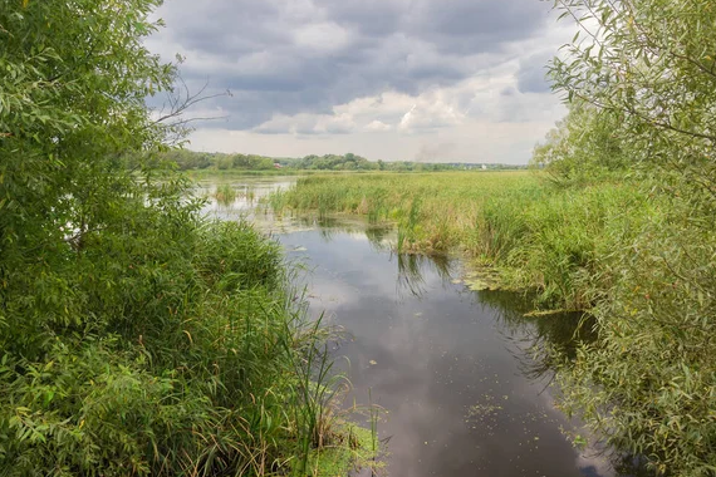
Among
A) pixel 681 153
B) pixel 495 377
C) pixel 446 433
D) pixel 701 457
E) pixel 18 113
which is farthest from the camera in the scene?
pixel 495 377

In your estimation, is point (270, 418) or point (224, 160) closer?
point (270, 418)

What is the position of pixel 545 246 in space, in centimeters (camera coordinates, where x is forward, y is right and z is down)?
(700, 313, 13)

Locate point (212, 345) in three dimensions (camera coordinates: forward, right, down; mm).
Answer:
(3548, -1210, 895)

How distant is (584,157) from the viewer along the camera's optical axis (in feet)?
45.4

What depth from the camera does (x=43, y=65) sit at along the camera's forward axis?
2.16 metres

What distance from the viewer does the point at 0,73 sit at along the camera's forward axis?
194 cm

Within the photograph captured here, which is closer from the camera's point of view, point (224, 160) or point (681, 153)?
point (681, 153)

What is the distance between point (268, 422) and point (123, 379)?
1317 mm

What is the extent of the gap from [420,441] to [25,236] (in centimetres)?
344

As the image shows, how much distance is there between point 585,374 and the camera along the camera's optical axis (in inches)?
155

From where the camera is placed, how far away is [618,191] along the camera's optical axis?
721cm

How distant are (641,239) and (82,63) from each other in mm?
3785

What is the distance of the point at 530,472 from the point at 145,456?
2975 mm

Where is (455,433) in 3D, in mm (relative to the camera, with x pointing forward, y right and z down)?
(4012, 924, 1851)

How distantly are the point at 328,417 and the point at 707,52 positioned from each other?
3.71m

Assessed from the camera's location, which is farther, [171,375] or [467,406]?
[467,406]

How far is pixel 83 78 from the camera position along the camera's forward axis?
2.45 metres

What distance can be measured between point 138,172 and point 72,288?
1003 mm

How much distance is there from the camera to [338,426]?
13.0 feet

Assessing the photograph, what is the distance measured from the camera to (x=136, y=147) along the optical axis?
124 inches

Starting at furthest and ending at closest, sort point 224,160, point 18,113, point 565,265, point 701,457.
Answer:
point 224,160
point 565,265
point 701,457
point 18,113

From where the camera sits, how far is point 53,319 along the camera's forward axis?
2360 millimetres
